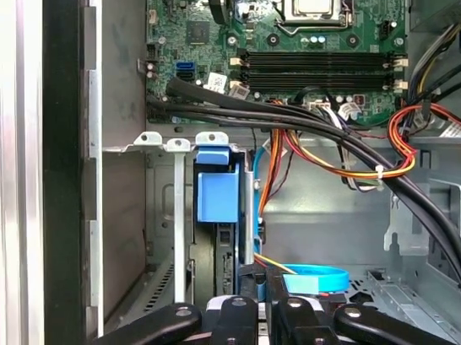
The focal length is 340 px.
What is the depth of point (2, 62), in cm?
33.7
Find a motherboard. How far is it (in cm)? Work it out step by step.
Position in the image: (262, 20)
Opposite edges: (147, 32), (405, 32)
Size in the image = 405 - 147 = 258 px
Physical size: about 24.6 cm
Depth = focal length * physical size / size in the image = 340 * 24.6 / 258 = 32.4 cm
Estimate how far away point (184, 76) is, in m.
0.314
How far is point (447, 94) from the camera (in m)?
0.320
